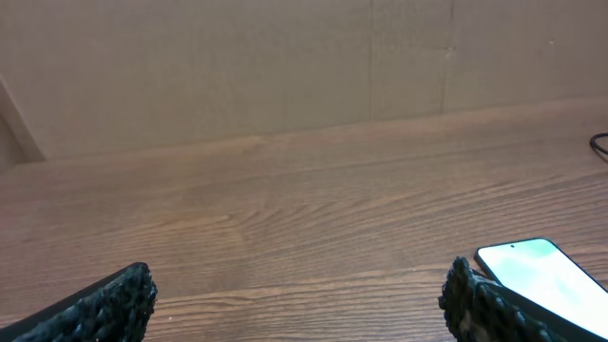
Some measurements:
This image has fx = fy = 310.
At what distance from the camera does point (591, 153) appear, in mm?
438
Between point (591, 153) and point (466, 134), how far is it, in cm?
16.4
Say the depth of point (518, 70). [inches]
22.9
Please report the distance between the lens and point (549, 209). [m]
0.350
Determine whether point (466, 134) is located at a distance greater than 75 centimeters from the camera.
No.
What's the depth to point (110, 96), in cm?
55.4
